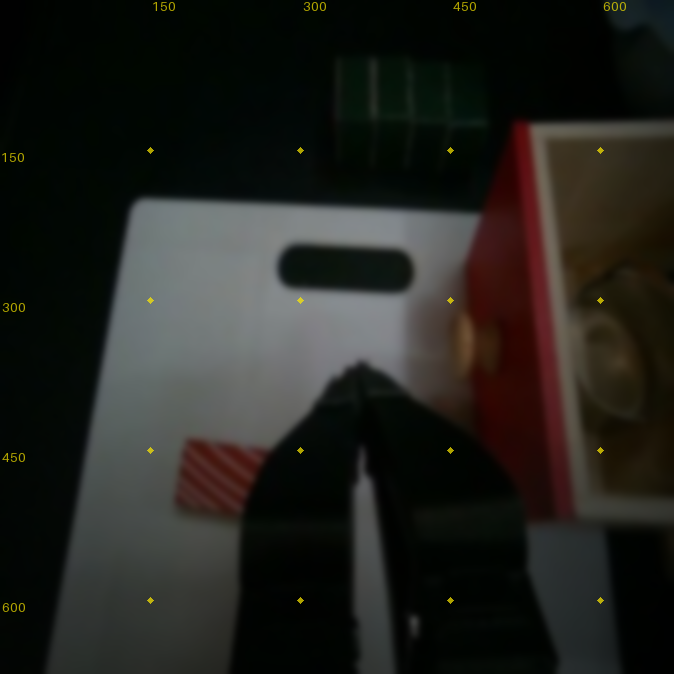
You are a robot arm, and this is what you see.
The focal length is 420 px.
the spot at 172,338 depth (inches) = 10
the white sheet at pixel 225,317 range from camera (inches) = 10
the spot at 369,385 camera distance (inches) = 5
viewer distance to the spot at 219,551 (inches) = 9
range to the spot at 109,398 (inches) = 10
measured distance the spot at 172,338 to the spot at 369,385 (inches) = 7
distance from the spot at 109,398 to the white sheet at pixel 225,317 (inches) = 3
